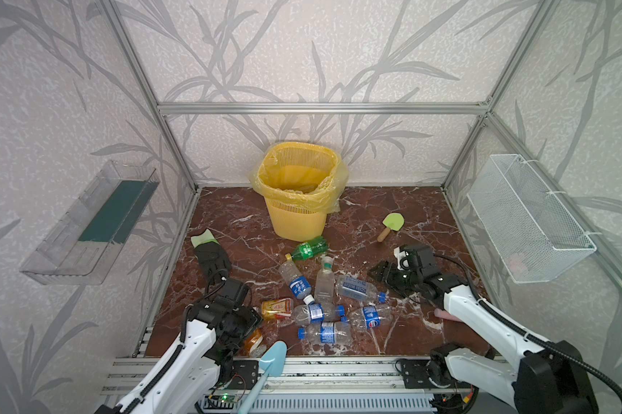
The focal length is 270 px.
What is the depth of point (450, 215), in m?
1.14
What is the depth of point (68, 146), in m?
0.63
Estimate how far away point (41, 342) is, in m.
0.57
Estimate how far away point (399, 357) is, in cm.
79.2
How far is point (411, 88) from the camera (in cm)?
94.4
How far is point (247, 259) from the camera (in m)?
1.00
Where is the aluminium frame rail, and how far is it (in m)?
(164, 108), 0.961 m
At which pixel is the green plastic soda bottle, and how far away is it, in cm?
(318, 245), 97.3 cm
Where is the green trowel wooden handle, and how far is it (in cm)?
(395, 221), 110.7 cm
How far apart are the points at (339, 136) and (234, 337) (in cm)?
81.7
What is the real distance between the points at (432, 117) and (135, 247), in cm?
116.8
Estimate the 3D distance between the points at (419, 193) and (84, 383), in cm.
131.9
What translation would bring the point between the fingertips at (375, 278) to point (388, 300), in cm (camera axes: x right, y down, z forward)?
5.3, 8.5, 3.6
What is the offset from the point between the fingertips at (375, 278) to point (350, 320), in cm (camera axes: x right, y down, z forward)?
-8.5, 12.4, -2.6
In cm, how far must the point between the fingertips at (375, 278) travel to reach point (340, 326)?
18.7
